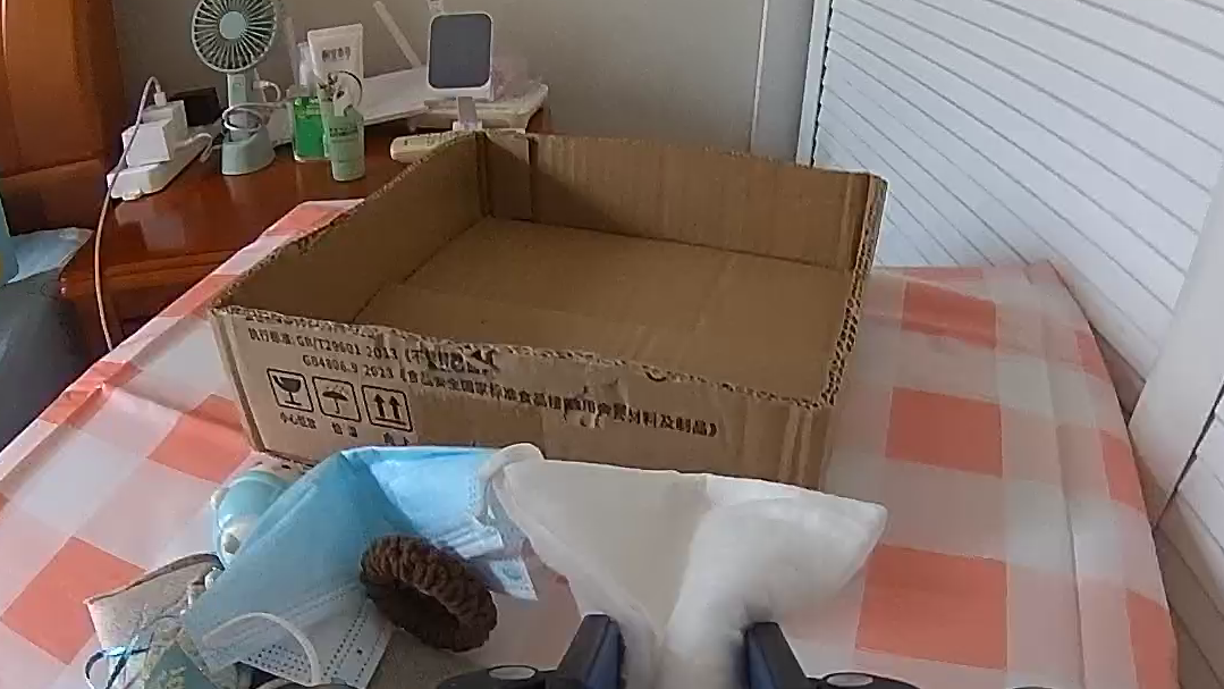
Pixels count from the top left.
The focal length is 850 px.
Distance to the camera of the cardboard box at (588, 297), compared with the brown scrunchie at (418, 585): farther.
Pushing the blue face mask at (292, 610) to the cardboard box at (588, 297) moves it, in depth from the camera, farther
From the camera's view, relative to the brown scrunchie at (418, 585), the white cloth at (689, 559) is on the right.
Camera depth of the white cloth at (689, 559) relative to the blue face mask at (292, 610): closer.
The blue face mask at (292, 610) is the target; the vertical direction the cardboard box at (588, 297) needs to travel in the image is down.
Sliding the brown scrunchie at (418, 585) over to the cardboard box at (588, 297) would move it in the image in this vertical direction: up.
